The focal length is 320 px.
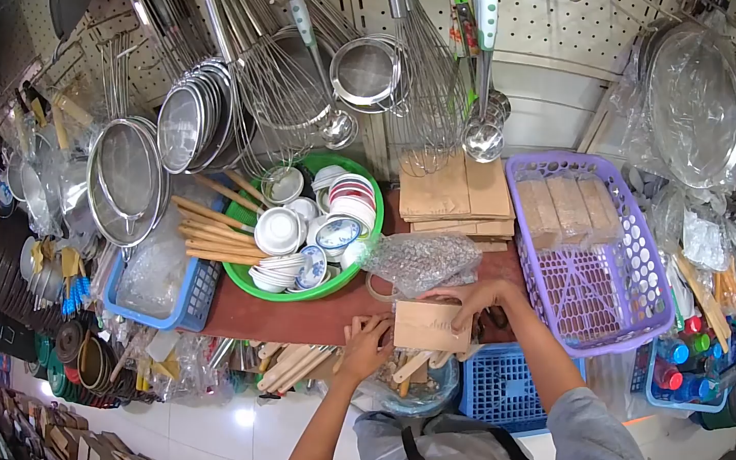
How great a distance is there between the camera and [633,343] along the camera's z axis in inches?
14.98

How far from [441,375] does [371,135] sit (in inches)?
30.35

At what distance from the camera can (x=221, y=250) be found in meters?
0.57

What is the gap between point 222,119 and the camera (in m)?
0.40

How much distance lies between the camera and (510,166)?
0.62 meters

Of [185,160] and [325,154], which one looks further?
[325,154]

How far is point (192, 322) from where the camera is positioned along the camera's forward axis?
0.62m

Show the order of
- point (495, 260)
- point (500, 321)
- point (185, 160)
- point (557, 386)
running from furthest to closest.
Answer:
point (495, 260), point (500, 321), point (185, 160), point (557, 386)

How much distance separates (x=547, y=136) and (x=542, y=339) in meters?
0.50

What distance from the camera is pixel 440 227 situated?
598 millimetres

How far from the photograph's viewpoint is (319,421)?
1.394 ft

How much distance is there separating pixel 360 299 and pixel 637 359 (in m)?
0.85

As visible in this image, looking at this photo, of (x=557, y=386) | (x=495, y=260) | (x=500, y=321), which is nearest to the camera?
(x=557, y=386)

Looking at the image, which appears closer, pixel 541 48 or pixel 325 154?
pixel 541 48

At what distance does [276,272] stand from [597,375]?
1.14 m

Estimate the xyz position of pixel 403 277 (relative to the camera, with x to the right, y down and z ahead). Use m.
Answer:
(0.060, 0.081, 0.533)

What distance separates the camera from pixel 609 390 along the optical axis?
725 mm

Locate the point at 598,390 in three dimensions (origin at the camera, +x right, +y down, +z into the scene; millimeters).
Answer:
(841, 577, 814)

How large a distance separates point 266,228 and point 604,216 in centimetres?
71.6

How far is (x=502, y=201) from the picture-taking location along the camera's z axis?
554mm

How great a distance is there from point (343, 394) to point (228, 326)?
0.33m

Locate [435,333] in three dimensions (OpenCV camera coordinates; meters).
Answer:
(0.113, 0.174, 0.504)
